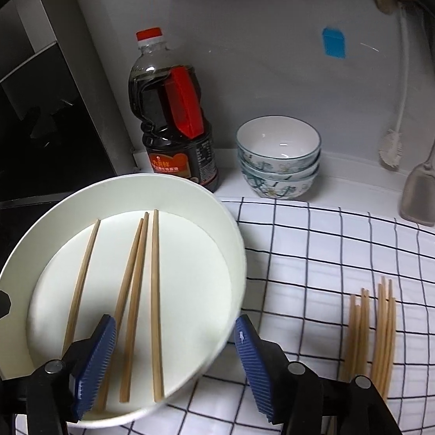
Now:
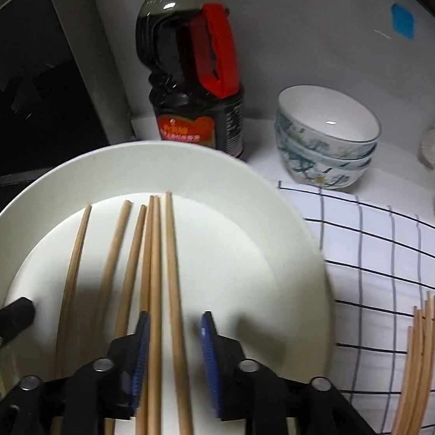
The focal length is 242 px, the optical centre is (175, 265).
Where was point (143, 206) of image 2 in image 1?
[141, 219]
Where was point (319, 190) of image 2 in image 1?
[275, 201]
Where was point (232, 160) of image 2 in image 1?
[195, 185]
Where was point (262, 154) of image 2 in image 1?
[232, 176]
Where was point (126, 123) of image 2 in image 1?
[129, 156]
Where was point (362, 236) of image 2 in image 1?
[309, 233]
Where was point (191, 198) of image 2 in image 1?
[171, 214]
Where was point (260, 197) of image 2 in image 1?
[211, 208]
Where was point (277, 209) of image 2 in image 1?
[220, 215]
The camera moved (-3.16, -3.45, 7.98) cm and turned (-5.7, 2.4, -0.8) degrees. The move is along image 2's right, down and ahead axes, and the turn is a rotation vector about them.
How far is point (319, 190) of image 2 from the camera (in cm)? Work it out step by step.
Same point in image 1: (275, 201)
Lens distortion: too large to triangulate
Depth ≈ 21.6 cm
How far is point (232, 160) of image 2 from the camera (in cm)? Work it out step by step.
Same point in image 1: (195, 185)
Lens distortion: too large to triangulate
Depth ≈ 16.4 cm
